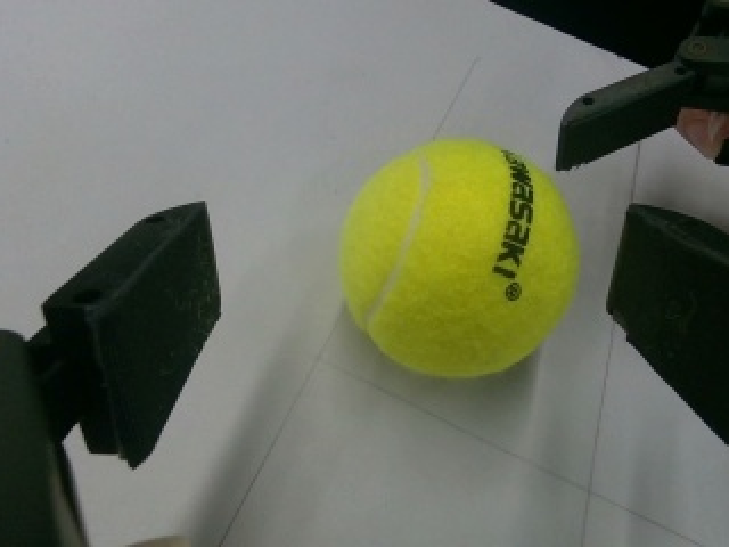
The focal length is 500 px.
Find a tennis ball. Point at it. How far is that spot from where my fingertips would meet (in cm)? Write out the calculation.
Where the fingertips would meet: at (404, 252), depth ~ 10.8 cm
Tennis ball: at (459, 247), depth ~ 11.2 cm
Ahead = object depth - fingertip depth = 11.2 - 10.8 = 0.4 cm
Right of the fingertips ~ 1.3 cm
Down from the fingertips ~ -0.1 cm
Total distance = sqrt(ahead**2 + right**2 + down**2) = sqrt(0.4**2 + 1.3**2 + (-0.1)**2) = 1.4 cm
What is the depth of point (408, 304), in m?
0.118
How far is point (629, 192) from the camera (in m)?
0.230
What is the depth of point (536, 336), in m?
0.124
